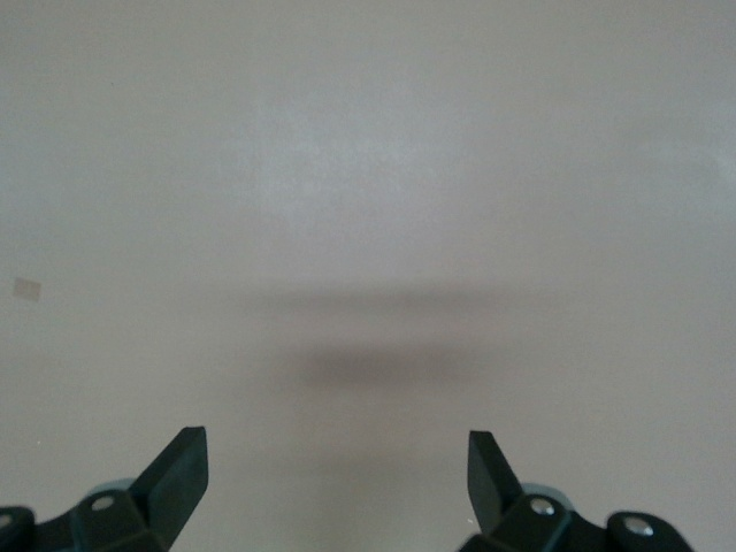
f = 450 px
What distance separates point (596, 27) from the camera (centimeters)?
About 50.7 cm from the camera.
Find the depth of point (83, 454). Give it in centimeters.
Close to 55.2 cm.
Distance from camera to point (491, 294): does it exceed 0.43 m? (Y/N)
Y
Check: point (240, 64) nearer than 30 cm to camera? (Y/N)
N
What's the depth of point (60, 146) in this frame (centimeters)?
Maybe 50.4 cm.
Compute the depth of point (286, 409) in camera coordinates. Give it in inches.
About 21.8 in.
